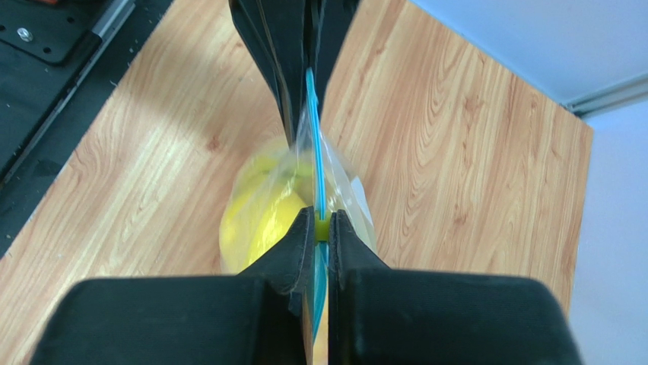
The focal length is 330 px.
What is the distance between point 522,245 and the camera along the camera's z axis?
19.69 inches

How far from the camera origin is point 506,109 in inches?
21.23

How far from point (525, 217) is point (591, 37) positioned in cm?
31.0

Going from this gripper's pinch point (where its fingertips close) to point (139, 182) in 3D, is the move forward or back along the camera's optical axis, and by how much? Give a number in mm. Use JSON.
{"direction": "forward", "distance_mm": 189}

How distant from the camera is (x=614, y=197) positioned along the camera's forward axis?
1.740 ft

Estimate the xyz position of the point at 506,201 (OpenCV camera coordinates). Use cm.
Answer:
(28.8, 3.2, 50.5)

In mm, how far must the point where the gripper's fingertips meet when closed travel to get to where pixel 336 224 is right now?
28

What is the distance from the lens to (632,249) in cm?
47.9

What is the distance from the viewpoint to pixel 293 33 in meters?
0.124

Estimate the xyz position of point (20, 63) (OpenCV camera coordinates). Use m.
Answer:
(-0.292, -0.114, 0.317)

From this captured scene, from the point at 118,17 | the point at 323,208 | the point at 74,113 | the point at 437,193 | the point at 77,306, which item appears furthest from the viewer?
the point at 437,193

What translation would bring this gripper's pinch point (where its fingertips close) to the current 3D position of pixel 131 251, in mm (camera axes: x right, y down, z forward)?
(-187, 53, 176)

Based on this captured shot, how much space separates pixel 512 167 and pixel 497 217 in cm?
9.0

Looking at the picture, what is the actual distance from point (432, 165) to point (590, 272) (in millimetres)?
315

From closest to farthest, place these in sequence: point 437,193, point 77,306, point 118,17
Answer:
point 77,306, point 118,17, point 437,193

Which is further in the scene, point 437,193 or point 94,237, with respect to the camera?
point 437,193

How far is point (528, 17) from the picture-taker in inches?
20.79

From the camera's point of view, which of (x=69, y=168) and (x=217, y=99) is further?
(x=217, y=99)

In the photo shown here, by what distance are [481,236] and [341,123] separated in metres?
0.265

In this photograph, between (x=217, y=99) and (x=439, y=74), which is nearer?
(x=217, y=99)

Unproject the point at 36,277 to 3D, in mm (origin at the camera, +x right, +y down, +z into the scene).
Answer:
(-259, 88, 296)

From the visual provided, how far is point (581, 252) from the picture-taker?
0.535 metres

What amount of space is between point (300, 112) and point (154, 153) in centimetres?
25.7

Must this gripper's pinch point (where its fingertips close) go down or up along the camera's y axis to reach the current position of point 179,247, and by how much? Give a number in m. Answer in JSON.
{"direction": "down", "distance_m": 0.052}

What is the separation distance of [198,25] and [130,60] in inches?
3.48

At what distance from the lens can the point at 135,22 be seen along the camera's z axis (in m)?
0.366

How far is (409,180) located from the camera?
1.480ft
